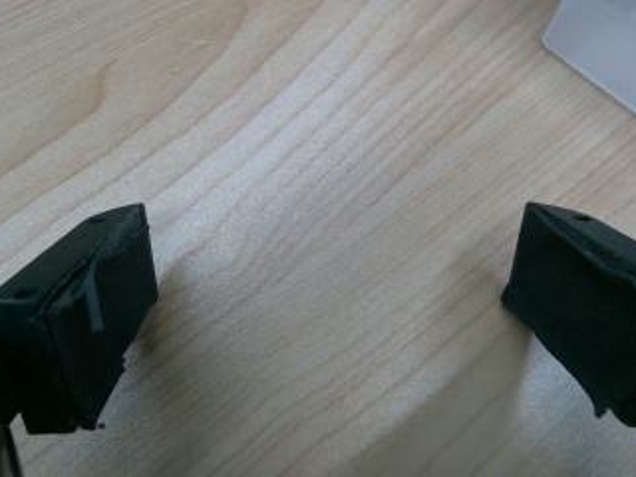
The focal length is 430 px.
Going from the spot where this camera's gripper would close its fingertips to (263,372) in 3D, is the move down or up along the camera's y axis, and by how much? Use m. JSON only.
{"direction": "down", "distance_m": 0.027}

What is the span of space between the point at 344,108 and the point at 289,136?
0.061 ft

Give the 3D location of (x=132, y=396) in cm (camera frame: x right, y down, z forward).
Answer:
(-3.9, 3.3, 8.9)

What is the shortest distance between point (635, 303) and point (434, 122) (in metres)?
0.072

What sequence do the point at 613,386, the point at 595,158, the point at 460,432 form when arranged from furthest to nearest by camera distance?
the point at 595,158 > the point at 460,432 > the point at 613,386

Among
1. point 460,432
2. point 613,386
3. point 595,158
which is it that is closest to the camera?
point 613,386

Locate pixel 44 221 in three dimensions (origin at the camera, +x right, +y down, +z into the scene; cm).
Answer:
(-6.8, -0.4, 10.4)

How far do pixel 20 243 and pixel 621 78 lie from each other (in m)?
0.166

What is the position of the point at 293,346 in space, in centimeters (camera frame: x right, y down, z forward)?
(-0.6, 2.4, 9.5)

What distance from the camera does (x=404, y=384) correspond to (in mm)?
93

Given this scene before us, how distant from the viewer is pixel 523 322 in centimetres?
9.5

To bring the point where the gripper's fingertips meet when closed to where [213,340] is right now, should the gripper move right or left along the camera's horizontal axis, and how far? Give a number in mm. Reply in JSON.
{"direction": "left", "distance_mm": 29}

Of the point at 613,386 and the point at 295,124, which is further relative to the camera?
the point at 295,124

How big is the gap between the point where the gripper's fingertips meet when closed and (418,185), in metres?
0.025

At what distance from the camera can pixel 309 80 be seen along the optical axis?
126 mm

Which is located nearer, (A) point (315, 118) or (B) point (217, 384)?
(B) point (217, 384)

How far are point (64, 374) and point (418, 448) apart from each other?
6.7 cm

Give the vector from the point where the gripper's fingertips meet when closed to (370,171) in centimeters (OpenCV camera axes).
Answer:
(0.8, -2.0, 0.3)

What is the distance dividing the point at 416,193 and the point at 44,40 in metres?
0.121

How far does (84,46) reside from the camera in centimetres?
12.8

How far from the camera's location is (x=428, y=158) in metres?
0.117

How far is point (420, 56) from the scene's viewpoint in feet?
0.433

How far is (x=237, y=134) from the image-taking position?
0.385ft

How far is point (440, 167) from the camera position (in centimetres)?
11.6

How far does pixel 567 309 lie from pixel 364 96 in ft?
0.255

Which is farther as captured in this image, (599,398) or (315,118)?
(315,118)

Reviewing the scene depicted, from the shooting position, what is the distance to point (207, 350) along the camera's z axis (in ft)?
0.308
